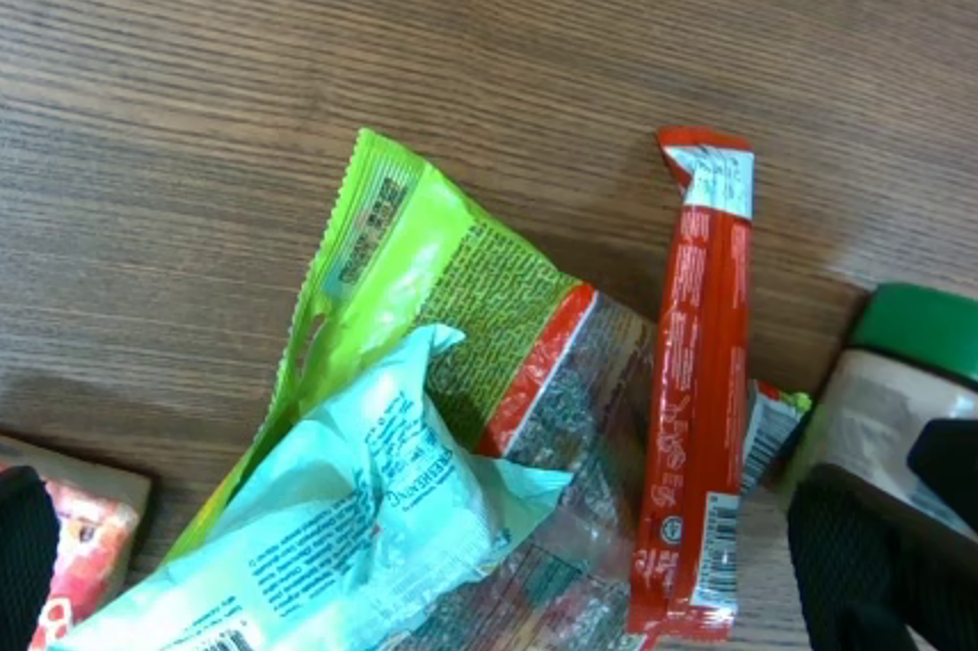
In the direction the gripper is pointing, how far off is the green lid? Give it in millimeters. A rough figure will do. 114 millimeters
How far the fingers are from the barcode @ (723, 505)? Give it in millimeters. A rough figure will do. 151 millimeters
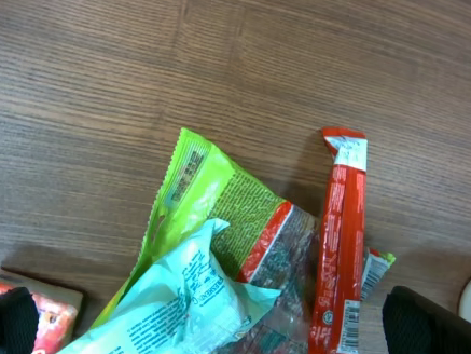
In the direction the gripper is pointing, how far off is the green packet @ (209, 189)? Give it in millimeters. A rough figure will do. 118 millimeters
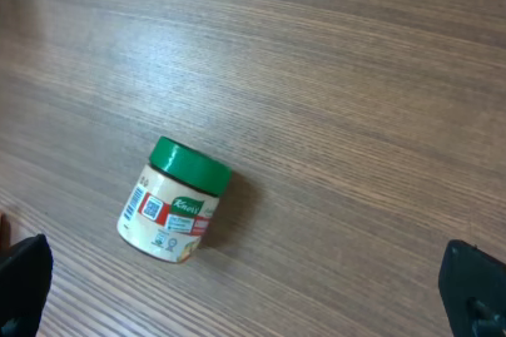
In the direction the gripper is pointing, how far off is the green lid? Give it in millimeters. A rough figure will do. 188 millimeters
